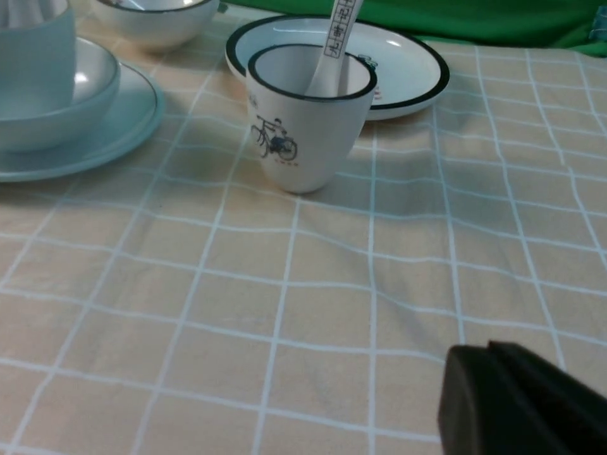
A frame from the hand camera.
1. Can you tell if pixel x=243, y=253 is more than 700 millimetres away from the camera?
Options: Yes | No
No
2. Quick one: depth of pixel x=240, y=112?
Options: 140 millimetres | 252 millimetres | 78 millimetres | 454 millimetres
454 millimetres
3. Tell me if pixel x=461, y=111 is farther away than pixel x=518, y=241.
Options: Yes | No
Yes
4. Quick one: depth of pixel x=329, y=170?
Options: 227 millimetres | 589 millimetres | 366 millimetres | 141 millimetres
366 millimetres
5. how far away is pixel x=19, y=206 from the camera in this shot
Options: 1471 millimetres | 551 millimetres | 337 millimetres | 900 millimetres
337 millimetres
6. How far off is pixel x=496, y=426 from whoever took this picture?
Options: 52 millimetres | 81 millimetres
81 millimetres
